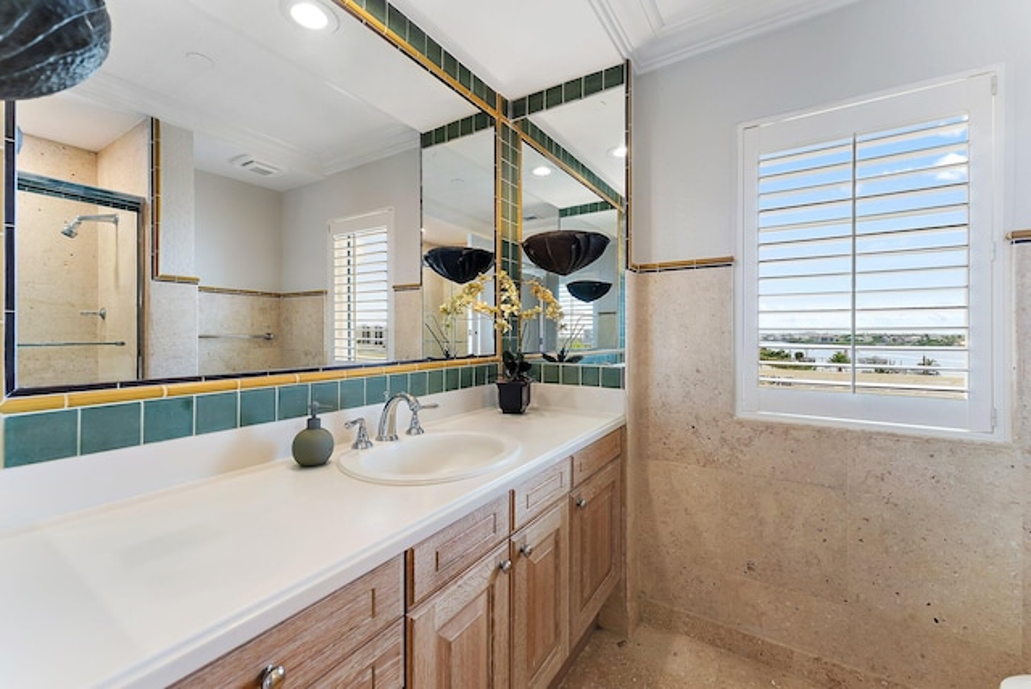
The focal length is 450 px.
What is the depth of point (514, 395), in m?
1.86
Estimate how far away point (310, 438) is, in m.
1.14
